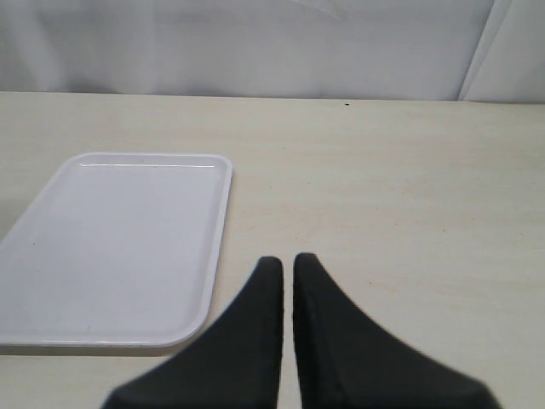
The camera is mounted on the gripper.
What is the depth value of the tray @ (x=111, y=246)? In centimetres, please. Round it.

41 cm

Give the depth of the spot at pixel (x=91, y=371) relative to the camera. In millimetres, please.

306 mm

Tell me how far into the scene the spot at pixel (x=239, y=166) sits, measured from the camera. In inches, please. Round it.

21 in

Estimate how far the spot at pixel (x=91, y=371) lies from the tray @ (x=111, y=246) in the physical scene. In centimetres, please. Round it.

13 cm

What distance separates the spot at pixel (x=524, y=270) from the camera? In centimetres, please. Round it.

39 cm

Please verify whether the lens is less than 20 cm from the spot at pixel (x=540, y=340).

nope

